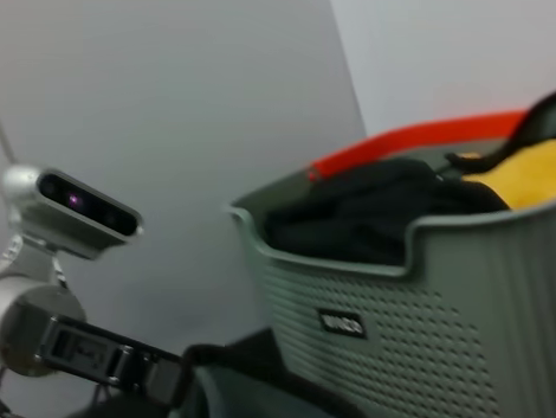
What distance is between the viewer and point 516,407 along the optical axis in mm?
429

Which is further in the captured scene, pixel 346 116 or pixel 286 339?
pixel 346 116

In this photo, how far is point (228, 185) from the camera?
792mm

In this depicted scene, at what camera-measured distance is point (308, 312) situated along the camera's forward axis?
1.876 feet

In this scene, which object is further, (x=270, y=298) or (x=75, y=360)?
(x=270, y=298)

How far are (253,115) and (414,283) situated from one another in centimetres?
39.6

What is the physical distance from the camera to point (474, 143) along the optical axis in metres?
0.687

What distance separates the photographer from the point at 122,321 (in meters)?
0.762

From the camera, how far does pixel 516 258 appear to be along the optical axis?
1.276 ft

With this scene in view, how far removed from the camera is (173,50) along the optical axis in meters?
0.759

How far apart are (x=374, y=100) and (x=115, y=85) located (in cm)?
28.7

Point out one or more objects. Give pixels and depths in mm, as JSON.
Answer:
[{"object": "storage box", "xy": [480, 321], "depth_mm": 421}]

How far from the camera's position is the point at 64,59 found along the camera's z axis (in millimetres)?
721

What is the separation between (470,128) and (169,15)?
1.077 ft

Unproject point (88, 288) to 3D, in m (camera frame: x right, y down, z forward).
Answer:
(-0.199, 0.083, 0.746)

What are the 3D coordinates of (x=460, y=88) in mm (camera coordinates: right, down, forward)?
(175, -116, 701)

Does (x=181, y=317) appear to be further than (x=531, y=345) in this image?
Yes

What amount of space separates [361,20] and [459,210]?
1.280 ft
